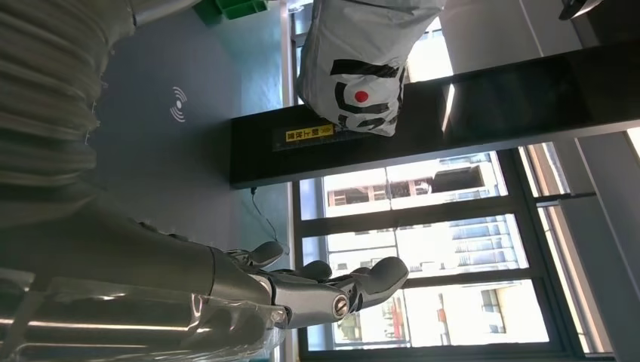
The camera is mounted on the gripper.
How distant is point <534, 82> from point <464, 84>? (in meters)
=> 0.110 m.
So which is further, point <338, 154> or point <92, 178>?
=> Point <338, 154>.
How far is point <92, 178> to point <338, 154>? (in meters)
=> 0.396 m.
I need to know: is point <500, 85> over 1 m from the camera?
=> No.
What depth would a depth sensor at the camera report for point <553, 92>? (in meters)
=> 0.533 m.
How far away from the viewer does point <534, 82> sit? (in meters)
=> 0.547 m.
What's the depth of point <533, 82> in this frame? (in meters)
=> 0.548 m.
